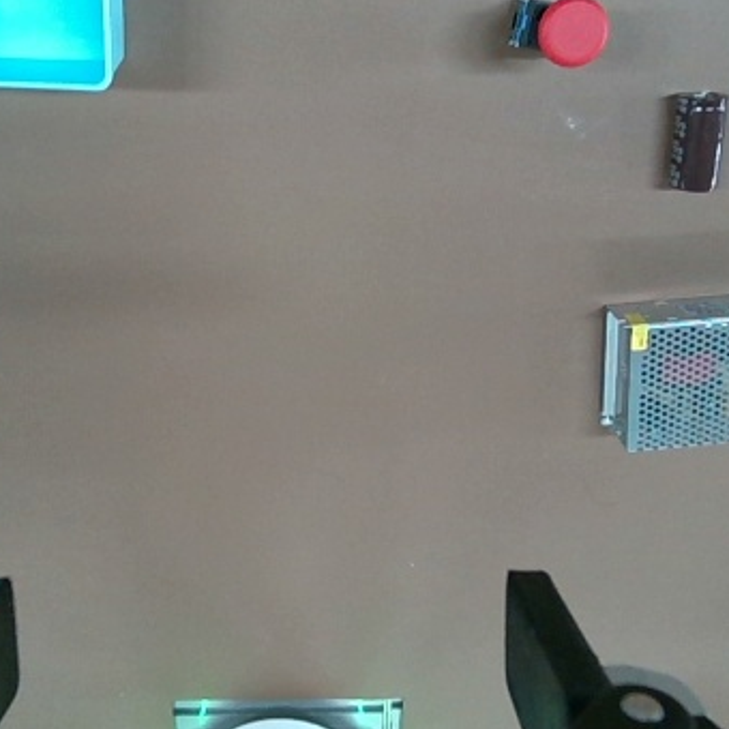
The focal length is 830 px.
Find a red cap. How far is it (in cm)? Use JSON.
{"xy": [575, 24], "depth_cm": 45.4}
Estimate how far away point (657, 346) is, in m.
0.562
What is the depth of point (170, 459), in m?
0.626
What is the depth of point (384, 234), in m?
0.570
